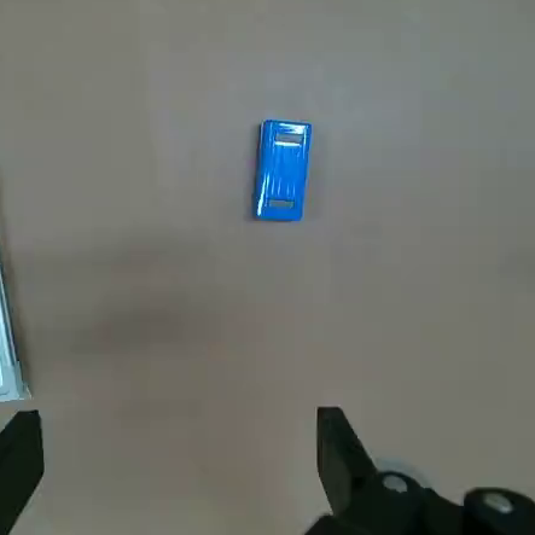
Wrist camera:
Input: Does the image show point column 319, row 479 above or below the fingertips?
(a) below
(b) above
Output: a
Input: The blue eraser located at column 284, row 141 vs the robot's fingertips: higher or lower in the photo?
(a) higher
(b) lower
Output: a
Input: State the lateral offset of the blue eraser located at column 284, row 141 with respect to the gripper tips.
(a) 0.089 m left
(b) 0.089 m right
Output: b
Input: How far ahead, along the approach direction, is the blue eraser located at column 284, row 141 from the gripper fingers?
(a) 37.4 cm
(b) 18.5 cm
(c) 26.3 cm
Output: a
